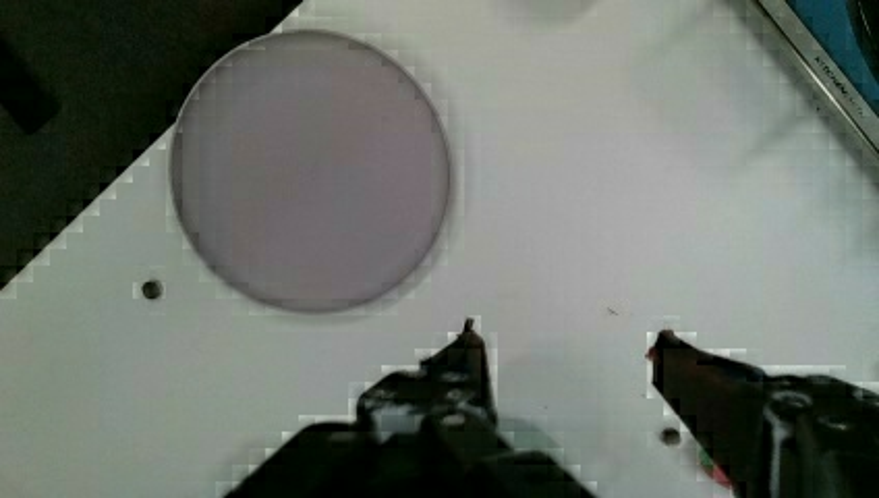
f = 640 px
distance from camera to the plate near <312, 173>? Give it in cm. approximately 54.1cm
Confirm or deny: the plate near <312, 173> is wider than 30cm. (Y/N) N
